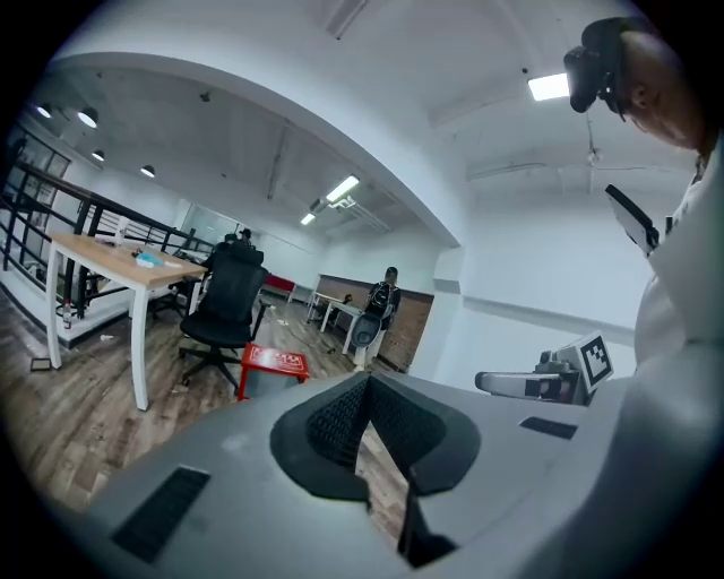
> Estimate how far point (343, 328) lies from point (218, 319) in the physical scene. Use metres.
3.46 m
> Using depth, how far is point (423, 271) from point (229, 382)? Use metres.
2.95 m
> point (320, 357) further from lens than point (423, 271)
no
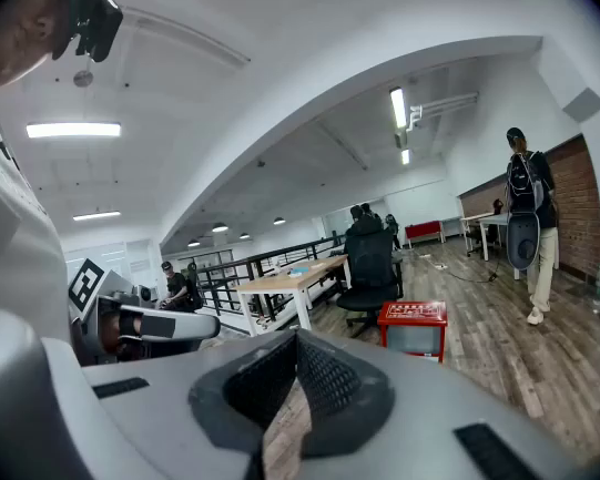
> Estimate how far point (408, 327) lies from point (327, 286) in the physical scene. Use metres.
2.31 m
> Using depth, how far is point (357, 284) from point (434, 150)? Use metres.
5.88 m
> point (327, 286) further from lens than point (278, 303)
yes
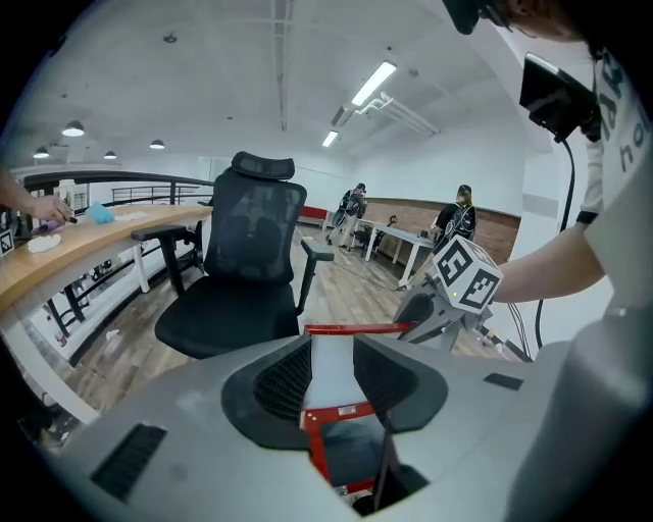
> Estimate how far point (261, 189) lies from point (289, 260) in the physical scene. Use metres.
0.42 m
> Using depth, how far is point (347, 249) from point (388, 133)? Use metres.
3.16 m
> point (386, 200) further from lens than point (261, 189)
yes
